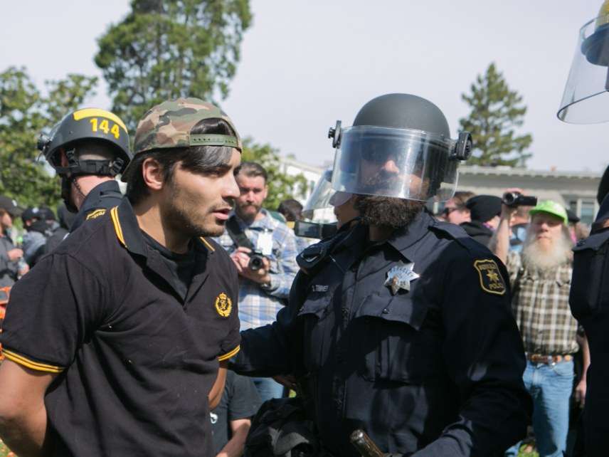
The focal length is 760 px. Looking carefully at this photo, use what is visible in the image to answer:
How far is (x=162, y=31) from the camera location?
36.5 meters

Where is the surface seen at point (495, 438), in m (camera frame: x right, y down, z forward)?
(0.58, 0.64, 2.29)

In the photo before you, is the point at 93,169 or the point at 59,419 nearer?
the point at 59,419

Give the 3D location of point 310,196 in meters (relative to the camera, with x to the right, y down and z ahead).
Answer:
(0.04, -0.24, 5.54)

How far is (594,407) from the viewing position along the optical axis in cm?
248

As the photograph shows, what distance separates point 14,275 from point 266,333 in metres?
7.46

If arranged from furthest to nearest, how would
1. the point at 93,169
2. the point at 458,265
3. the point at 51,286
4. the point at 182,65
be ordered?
the point at 182,65 → the point at 93,169 → the point at 458,265 → the point at 51,286

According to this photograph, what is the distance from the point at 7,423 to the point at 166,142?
0.94 m

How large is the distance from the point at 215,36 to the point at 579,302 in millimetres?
36080

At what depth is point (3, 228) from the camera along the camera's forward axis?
10812 millimetres

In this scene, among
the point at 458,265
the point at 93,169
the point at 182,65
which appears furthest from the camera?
the point at 182,65

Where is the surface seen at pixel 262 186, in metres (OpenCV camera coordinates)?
(-0.33, -0.33, 5.84)

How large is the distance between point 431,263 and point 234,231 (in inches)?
130

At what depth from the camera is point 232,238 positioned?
5.66 meters

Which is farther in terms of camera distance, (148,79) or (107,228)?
(148,79)

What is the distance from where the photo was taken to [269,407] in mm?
2945

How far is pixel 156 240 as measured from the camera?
238cm

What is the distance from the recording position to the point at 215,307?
2.48 metres

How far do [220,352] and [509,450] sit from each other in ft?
11.9

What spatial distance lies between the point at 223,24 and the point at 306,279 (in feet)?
118

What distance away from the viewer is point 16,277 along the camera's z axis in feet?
32.6

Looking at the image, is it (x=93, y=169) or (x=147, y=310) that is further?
(x=93, y=169)

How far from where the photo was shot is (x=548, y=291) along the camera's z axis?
5.58 metres
